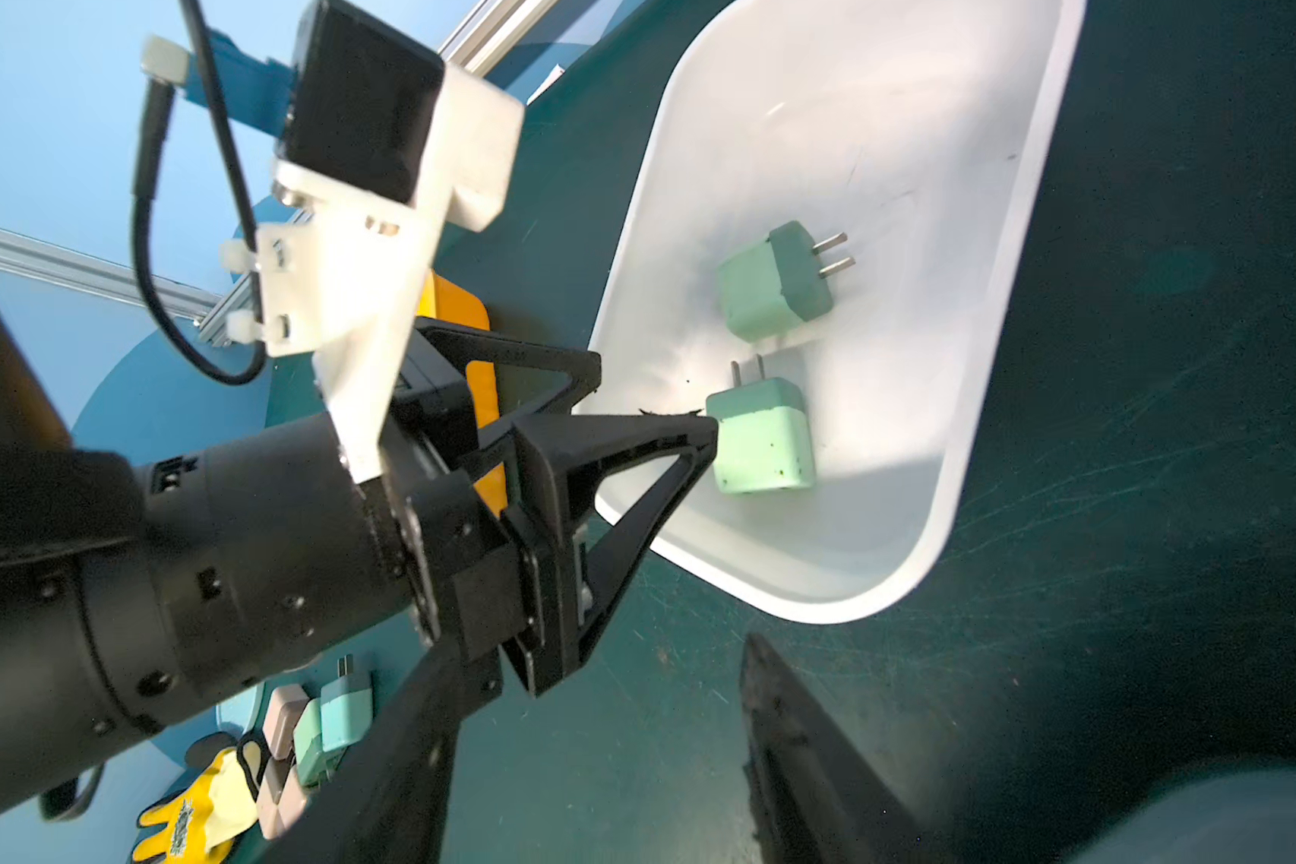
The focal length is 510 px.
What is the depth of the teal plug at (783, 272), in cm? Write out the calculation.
Real span ~ 4.3 cm
Edge pixels: (766, 238), (807, 321)
Apparent span = sqrt((807 - 766)**2 + (321 - 238)**2) = 93 px
Distance = focal length * real span / apparent span = 510 * 4.3 / 93 = 23.6 cm
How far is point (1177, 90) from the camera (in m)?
0.189
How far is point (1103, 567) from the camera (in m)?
0.175
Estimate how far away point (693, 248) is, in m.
0.297
